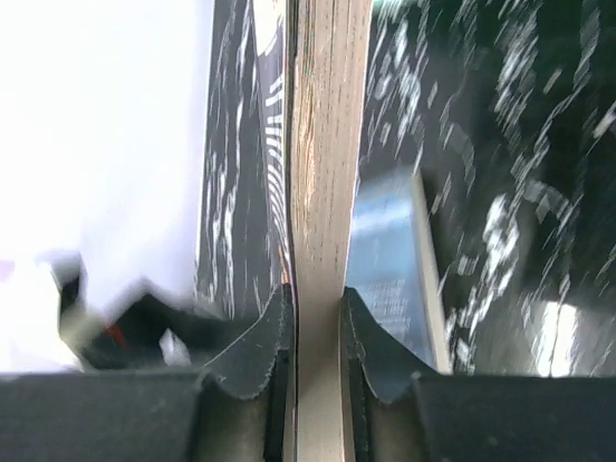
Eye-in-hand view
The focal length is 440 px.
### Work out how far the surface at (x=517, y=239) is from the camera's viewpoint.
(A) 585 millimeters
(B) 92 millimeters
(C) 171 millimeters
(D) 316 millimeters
(D)

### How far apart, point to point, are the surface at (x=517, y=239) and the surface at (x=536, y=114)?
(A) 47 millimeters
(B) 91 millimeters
(B)

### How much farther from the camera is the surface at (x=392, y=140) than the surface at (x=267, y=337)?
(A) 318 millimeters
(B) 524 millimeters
(A)

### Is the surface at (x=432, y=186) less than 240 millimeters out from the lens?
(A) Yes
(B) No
(B)

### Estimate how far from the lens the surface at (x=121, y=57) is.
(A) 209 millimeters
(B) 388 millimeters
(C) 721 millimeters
(C)

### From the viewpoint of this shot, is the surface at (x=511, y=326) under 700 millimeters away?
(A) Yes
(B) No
(A)

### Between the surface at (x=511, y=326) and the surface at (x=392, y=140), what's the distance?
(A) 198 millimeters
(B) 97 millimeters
(A)

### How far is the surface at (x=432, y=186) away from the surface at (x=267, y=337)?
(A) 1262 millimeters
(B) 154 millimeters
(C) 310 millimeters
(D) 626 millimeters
(C)

